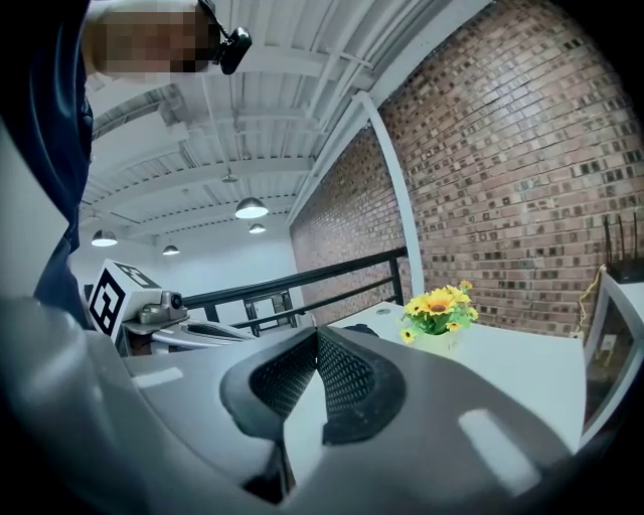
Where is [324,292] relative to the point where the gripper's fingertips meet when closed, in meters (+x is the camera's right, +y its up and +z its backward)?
(0.105, -0.895, -3.391)

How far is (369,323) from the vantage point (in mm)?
563

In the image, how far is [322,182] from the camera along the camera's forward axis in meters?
2.56

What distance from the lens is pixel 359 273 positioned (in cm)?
203.9

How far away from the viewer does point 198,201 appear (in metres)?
3.08

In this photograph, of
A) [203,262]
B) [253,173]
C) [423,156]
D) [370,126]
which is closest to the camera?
[423,156]

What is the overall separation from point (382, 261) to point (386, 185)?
737 millimetres

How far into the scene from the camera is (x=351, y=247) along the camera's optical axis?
6.913ft

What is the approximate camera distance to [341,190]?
2.05 m

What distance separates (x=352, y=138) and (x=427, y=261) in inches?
62.69

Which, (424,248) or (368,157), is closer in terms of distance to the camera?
(424,248)

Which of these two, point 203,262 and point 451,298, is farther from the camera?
point 203,262

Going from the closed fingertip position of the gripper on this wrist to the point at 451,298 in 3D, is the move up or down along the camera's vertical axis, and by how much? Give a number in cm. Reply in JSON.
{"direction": "down", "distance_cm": 5.3}

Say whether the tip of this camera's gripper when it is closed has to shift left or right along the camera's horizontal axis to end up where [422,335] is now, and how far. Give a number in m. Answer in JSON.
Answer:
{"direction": "right", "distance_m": 0.259}

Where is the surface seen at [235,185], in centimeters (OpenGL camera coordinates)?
(-191.6, 151.4, -301.8)

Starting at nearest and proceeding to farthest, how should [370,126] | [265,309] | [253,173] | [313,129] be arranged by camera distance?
1. [370,126]
2. [313,129]
3. [253,173]
4. [265,309]

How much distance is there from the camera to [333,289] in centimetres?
298.1

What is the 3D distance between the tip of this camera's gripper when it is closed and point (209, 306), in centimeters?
92.2

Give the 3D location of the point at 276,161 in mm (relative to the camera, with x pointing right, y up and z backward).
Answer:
(-789, 1625, -2416)

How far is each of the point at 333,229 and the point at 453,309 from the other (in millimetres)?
2320

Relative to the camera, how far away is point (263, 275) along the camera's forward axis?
510.8 cm

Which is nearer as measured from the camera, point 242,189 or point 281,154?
point 281,154

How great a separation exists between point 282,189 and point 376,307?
12.959 ft

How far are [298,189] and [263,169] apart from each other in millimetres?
1818

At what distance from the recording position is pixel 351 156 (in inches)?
65.62

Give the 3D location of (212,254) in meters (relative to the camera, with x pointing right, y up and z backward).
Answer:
(-3.658, -0.099, -4.522)

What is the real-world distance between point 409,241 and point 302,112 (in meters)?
1.88
